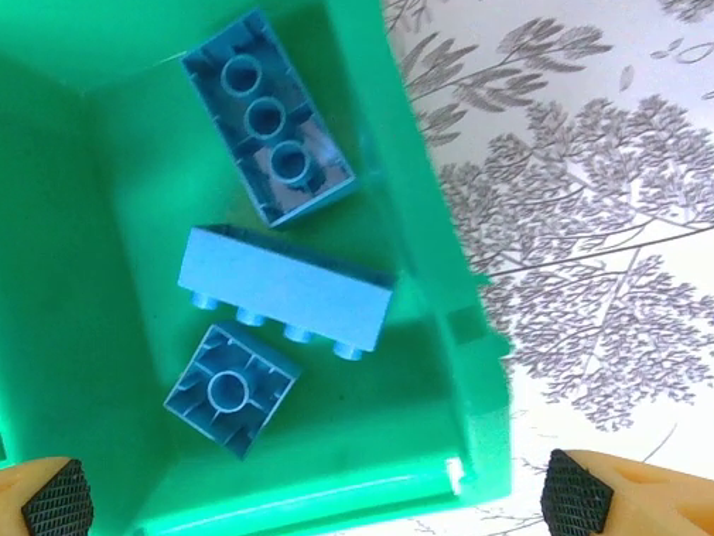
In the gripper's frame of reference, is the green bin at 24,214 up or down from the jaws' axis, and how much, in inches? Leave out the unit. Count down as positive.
-0.8

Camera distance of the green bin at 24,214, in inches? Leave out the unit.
6.1

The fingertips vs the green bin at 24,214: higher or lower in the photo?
lower

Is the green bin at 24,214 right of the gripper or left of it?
left

